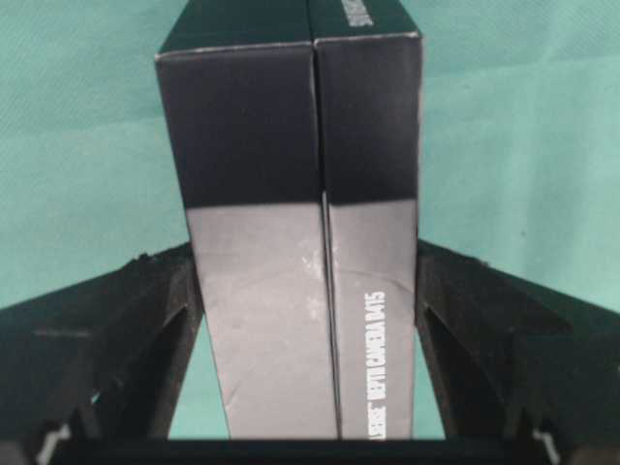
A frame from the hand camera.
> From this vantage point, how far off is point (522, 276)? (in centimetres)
27.7 centimetres
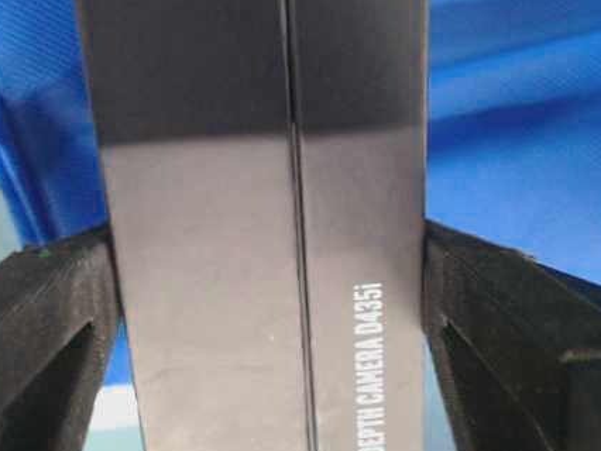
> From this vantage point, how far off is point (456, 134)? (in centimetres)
25.4 centimetres
